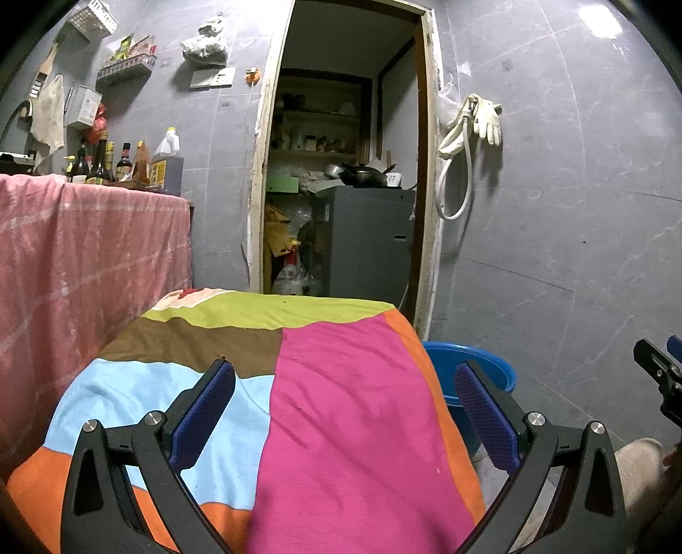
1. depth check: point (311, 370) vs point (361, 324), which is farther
Probably point (361, 324).
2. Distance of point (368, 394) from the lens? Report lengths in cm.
Roughly 26.0 centimeters from the viewpoint.
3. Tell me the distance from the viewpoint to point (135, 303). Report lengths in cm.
Around 40.5 centimeters.
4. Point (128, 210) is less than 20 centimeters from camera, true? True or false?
false
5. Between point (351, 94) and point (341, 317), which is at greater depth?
Point (351, 94) is further away.
